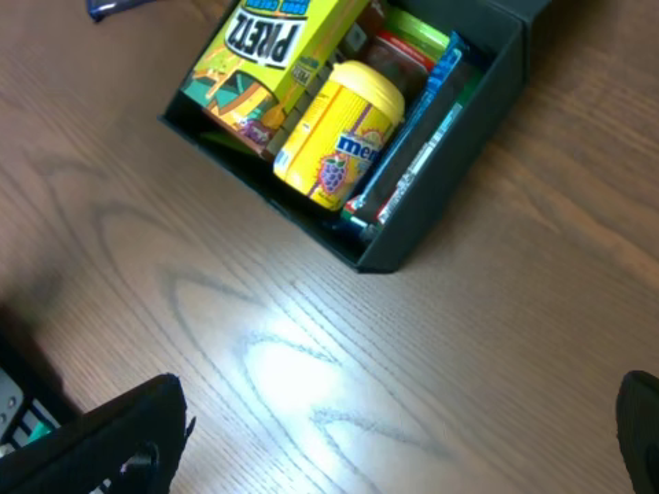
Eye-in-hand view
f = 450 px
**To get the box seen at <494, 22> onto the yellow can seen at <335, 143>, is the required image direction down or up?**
down

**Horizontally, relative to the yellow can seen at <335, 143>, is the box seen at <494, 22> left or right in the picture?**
right

